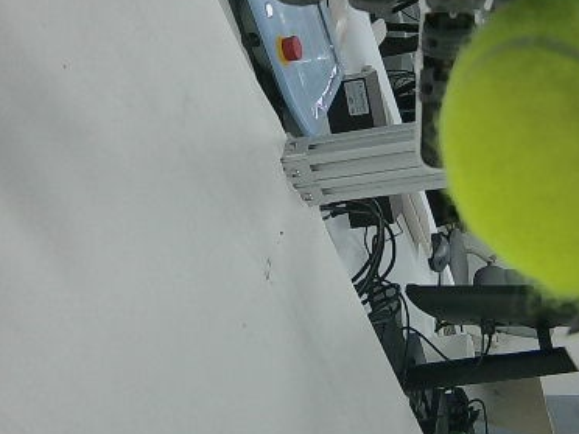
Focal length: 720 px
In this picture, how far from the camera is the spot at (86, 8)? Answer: 43.2 centimeters
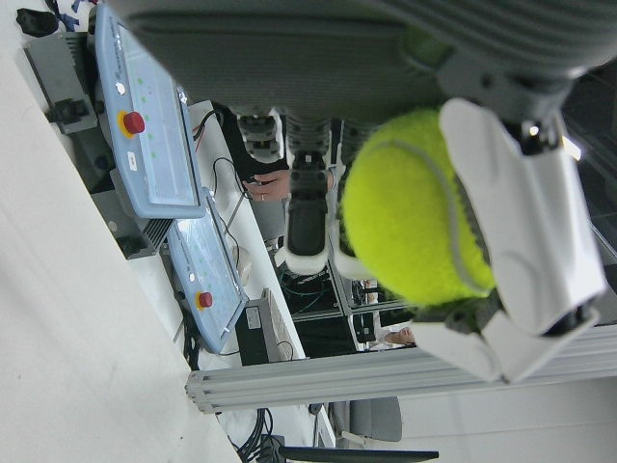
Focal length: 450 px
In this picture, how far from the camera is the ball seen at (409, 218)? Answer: 10.9 centimeters
